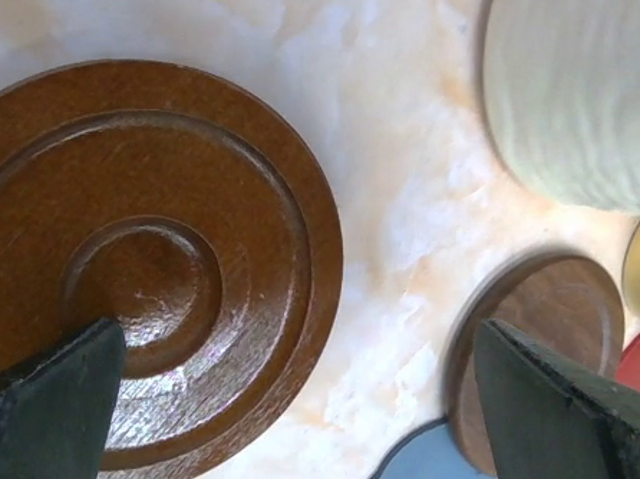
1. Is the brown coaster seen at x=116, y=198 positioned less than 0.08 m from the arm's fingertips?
Yes.
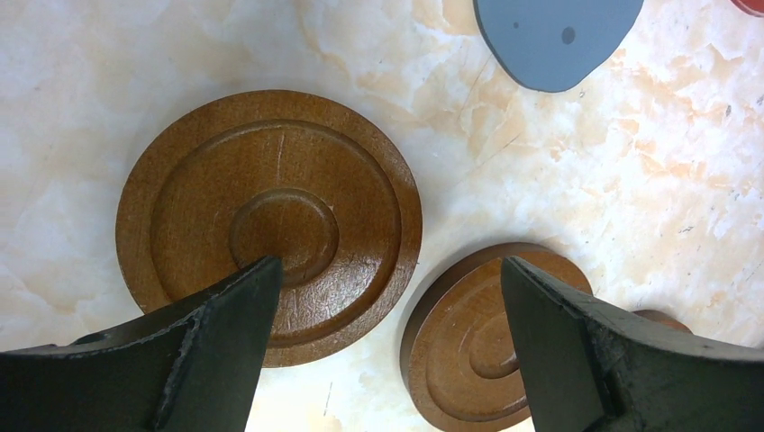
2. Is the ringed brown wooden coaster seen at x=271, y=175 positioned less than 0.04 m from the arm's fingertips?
No.
